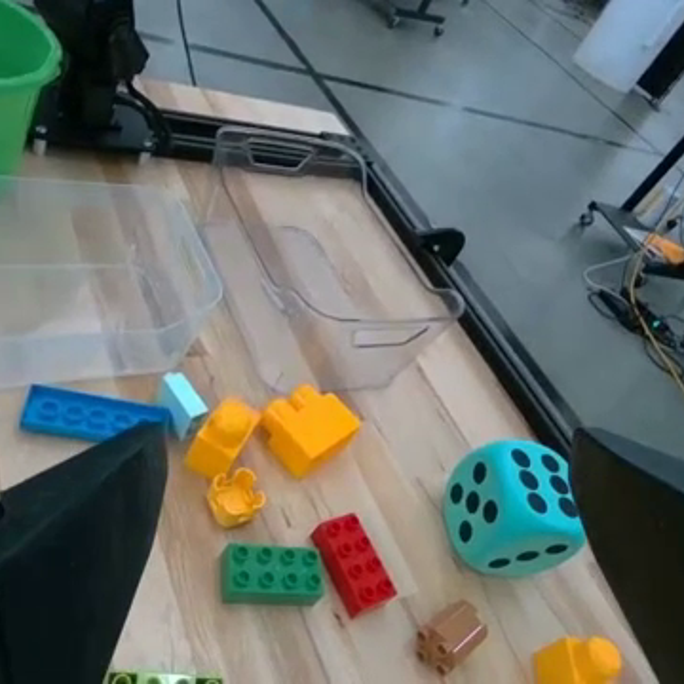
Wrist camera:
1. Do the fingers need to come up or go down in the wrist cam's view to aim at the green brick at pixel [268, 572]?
Down in the wrist-cam view.
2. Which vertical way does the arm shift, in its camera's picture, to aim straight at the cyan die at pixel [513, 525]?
Down, in its own frame.
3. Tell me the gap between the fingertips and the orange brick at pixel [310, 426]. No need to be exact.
It measures 0.38 m.
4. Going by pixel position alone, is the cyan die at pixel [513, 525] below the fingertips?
Yes.
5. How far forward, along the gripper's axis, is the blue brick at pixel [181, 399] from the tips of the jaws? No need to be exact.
Looks like 0.31 m.
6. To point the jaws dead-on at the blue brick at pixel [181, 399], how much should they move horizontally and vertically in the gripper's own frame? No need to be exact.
Shift 0.11 m left and 0.14 m down.
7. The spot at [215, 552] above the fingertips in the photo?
No.
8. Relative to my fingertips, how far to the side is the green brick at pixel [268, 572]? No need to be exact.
Maybe 0.04 m left.
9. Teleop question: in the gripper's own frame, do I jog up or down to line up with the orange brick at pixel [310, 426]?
Shift down.
